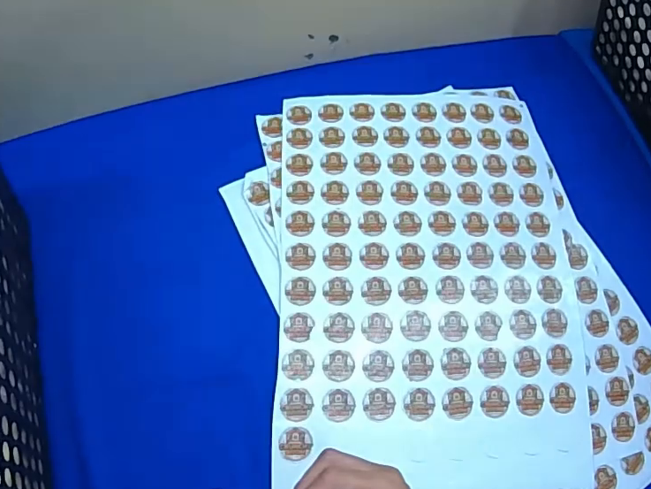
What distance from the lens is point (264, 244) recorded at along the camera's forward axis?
1.863 ft

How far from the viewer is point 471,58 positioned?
2.296 ft

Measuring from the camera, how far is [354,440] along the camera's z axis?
47.9cm

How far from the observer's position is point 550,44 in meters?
0.70

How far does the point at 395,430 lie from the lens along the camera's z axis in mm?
485

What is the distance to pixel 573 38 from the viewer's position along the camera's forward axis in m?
0.70

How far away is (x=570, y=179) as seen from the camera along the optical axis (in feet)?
2.00
